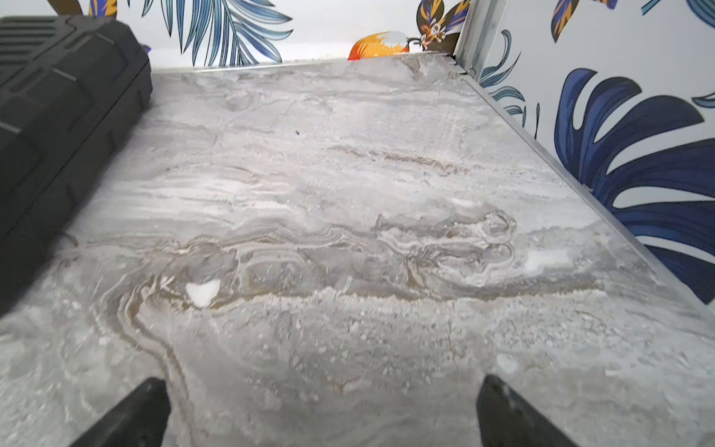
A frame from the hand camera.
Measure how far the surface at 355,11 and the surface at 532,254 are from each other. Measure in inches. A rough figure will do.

about 14 in

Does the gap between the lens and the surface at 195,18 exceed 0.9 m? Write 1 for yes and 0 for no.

0

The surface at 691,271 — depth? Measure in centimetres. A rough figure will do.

about 24 cm

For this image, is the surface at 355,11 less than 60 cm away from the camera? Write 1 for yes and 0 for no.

1

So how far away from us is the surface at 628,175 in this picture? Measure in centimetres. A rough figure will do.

about 28 cm

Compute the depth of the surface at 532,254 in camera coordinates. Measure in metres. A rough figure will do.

about 0.23 m

